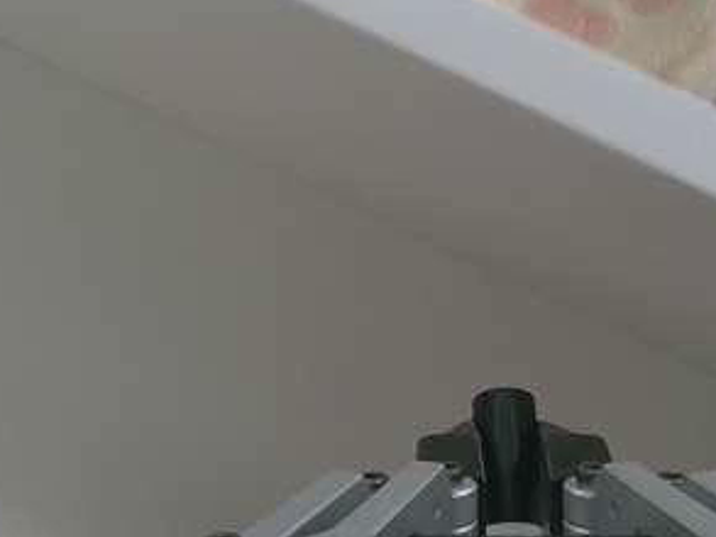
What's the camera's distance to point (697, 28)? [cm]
roughly 21.0 cm

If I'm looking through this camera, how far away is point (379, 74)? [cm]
roughly 21.7 cm

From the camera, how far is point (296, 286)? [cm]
roughly 42.7 cm

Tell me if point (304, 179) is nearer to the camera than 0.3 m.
no

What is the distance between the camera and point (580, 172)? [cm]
roughly 21.7 cm

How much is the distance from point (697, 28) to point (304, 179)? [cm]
roughly 23.3 cm

